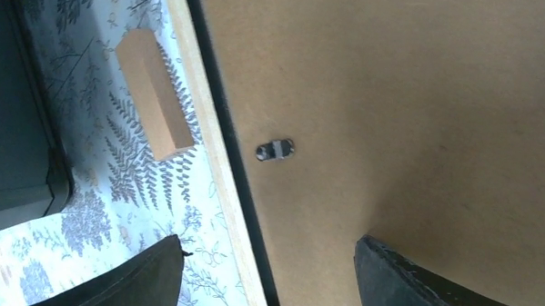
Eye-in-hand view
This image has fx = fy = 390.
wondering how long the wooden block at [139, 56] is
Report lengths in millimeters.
76 millimeters
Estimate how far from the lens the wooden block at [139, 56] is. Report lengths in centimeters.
22.7 centimeters
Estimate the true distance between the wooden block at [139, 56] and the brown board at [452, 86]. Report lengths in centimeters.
17.7 centimeters
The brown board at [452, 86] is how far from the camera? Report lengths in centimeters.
11.6 centimeters
